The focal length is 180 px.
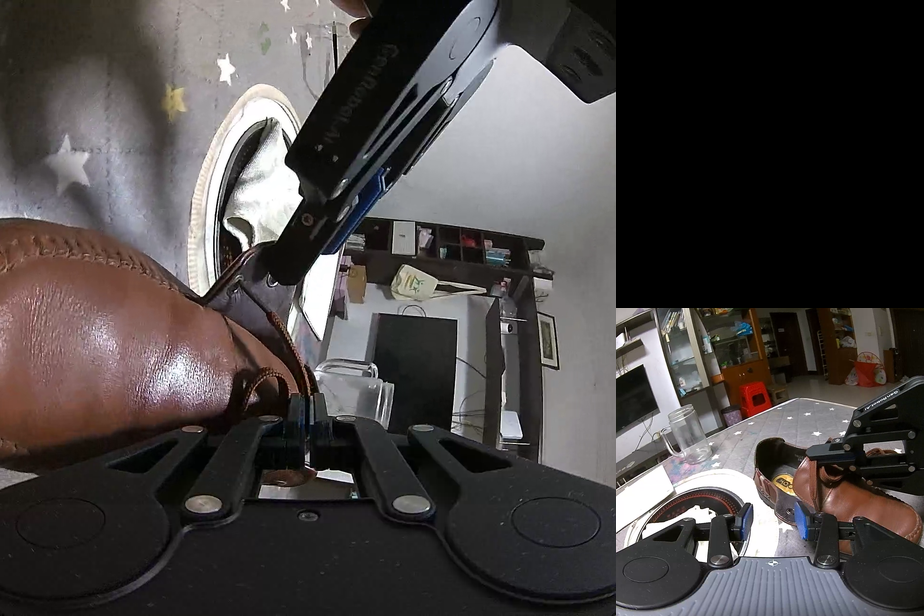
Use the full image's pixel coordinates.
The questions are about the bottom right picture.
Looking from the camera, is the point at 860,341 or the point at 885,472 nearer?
the point at 885,472

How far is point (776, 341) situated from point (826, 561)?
4.48 m

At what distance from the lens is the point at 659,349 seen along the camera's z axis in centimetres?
149.2

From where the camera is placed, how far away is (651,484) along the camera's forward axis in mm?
385

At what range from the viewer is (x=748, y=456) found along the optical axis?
39.7 centimetres

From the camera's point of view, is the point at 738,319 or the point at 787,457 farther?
the point at 738,319

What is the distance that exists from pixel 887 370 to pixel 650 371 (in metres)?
4.17

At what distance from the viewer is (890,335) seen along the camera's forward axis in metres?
2.61

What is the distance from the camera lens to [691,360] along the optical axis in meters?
1.57

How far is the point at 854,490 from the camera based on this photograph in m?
0.15

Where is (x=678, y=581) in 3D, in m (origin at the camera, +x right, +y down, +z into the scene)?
(-0.031, 0.039, 0.045)

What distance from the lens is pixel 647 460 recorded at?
150.7 centimetres

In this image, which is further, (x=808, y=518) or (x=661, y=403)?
(x=661, y=403)

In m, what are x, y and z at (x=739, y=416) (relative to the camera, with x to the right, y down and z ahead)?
(-0.360, -0.540, 2.081)

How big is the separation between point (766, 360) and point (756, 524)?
9.498ft

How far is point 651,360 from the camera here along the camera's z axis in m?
1.49

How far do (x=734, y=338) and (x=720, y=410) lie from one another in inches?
45.63
